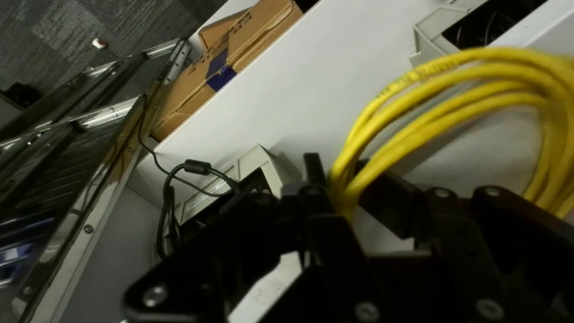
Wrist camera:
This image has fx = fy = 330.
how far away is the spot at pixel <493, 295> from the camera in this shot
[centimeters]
7.0 centimeters or so.
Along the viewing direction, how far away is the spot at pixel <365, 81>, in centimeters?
I'd estimate 49.0 centimeters.
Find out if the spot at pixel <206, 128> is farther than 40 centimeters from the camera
yes
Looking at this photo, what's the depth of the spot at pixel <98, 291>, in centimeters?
The depth is 37.8 centimeters.
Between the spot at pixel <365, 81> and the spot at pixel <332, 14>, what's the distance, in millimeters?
They're about 107 millimeters apart.
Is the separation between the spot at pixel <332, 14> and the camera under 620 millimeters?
yes
